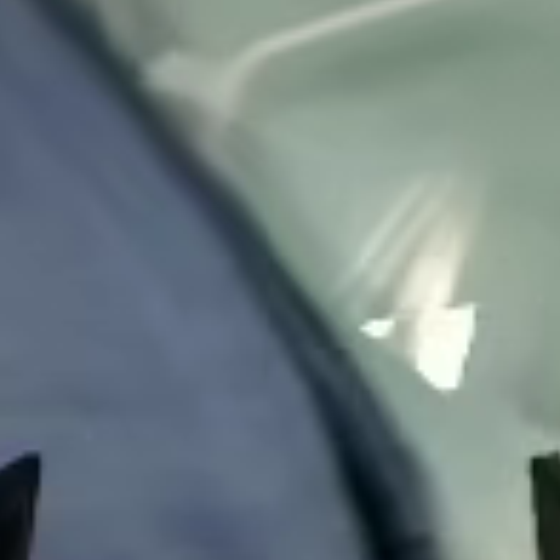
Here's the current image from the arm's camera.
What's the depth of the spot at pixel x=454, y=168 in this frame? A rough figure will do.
17 cm or so.
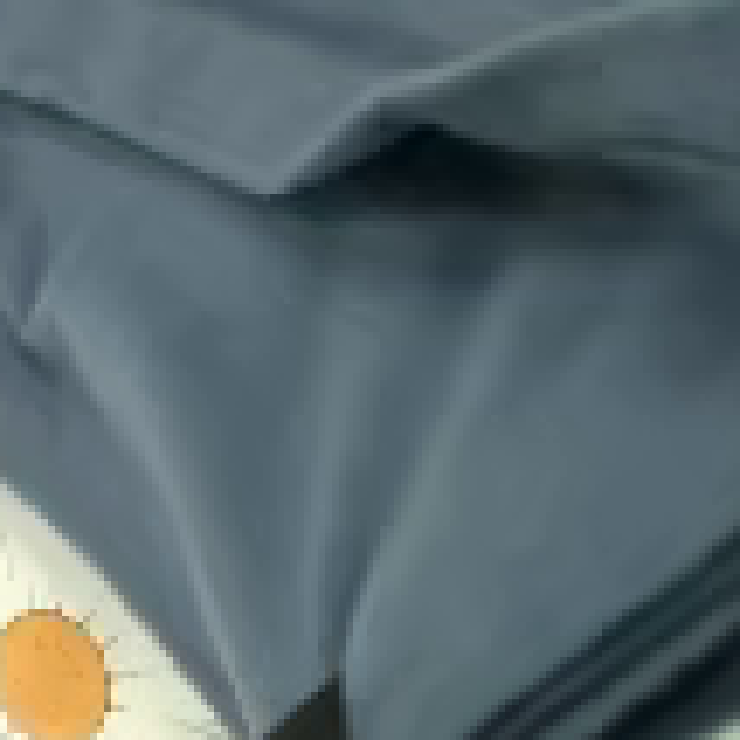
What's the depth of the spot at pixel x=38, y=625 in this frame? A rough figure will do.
43 cm or so.
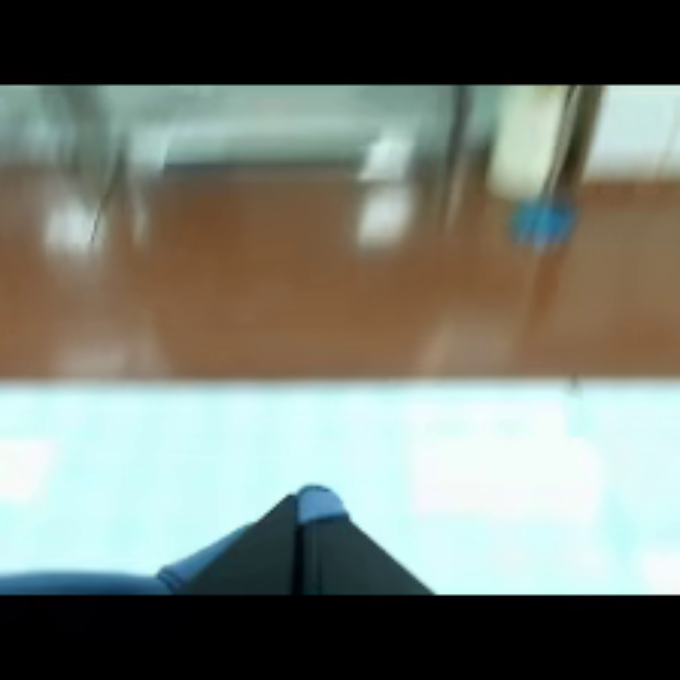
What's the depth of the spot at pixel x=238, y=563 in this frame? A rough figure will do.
14 cm or so.
